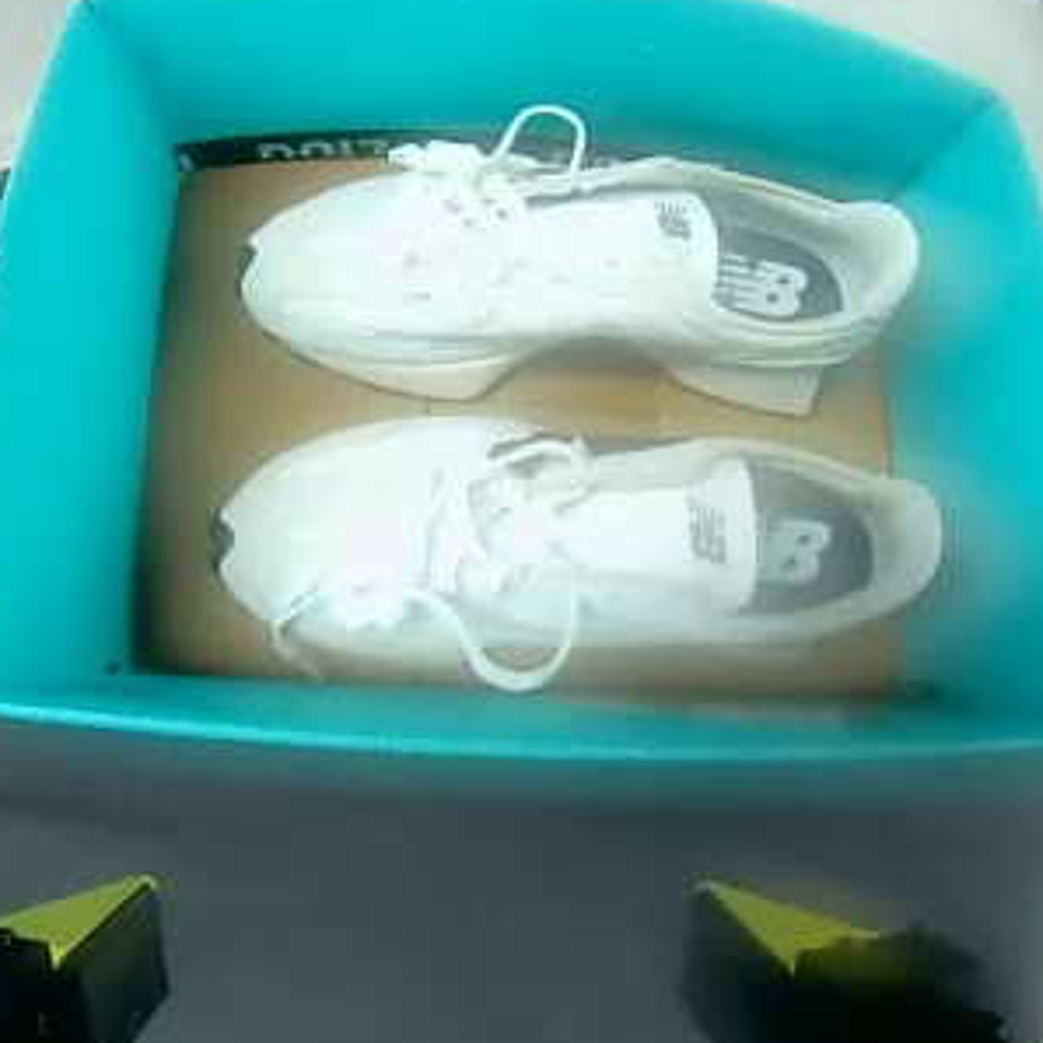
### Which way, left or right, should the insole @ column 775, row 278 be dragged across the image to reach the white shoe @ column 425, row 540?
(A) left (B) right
A

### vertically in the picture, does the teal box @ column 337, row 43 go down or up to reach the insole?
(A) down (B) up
A

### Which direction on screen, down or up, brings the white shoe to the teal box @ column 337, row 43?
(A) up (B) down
A

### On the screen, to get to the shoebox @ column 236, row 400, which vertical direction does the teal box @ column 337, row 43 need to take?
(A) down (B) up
A

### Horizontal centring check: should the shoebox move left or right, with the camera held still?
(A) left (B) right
B

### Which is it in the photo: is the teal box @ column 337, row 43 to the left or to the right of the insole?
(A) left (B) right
A

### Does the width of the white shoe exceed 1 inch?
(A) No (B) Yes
B

